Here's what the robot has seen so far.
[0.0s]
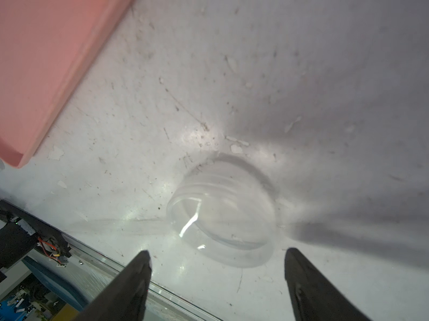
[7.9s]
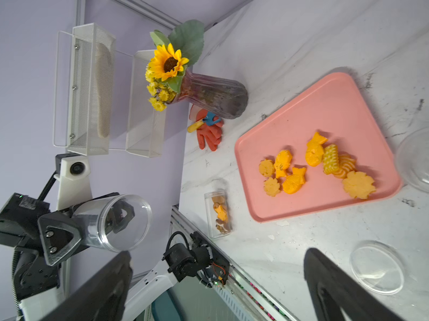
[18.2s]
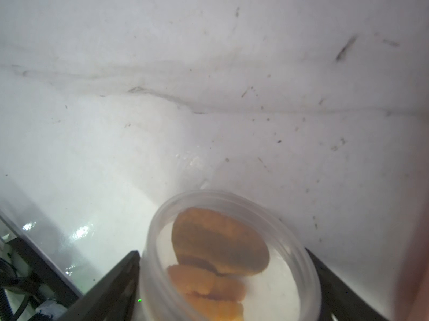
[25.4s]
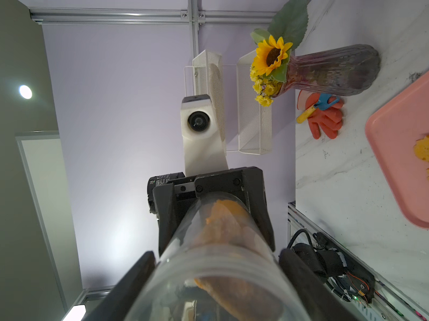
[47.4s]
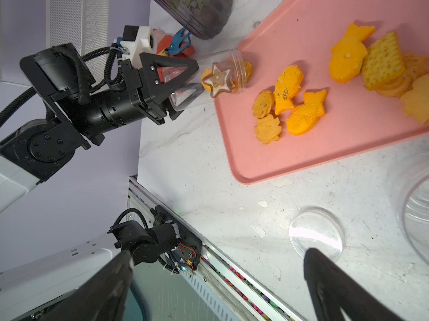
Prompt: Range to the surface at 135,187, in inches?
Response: about 25.8 in

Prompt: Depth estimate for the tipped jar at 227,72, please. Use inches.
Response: about 10.5 in

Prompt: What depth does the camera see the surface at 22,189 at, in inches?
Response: about 9.1 in

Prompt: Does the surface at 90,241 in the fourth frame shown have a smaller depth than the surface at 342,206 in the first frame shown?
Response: nope

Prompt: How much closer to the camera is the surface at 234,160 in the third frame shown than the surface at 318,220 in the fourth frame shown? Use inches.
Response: 20.8 in

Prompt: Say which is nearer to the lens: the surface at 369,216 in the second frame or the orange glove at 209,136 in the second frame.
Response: the surface at 369,216 in the second frame

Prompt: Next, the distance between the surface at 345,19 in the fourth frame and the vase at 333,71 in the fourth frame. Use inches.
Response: about 7.5 in

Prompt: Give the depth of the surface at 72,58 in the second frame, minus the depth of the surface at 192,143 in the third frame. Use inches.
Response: 17.5 in

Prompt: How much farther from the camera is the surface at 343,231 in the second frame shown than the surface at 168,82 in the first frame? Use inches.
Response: 9.3 in

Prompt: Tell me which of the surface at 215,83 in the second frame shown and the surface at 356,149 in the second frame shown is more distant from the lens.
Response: the surface at 215,83 in the second frame shown

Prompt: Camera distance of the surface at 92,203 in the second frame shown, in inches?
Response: about 10.7 in

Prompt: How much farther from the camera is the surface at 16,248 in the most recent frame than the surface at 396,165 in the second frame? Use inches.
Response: 10.4 in

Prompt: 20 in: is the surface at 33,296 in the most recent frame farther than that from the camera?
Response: nope

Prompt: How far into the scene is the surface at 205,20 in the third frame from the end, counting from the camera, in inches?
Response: about 3.3 in

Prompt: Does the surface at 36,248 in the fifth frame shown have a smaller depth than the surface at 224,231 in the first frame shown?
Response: nope

